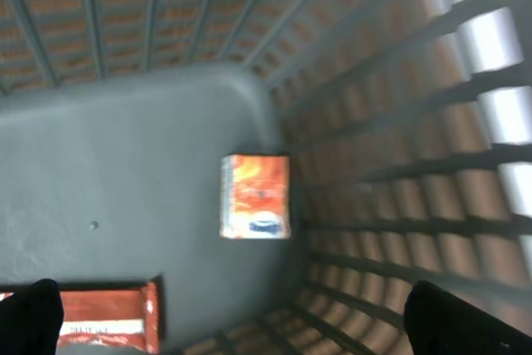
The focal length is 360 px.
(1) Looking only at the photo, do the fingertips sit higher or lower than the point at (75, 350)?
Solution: The fingertips are higher in the photo.
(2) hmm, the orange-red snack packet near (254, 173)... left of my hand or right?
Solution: It's right for the orange-red snack packet near (254, 173).
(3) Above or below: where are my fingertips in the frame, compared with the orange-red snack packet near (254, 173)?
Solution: The fingertips appear below the orange-red snack packet near (254, 173) in the frame.
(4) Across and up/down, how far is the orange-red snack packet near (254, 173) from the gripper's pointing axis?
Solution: Move the gripper 20 mm to the right and 65 mm down.
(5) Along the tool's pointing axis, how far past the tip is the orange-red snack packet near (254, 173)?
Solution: Close to 208 mm.
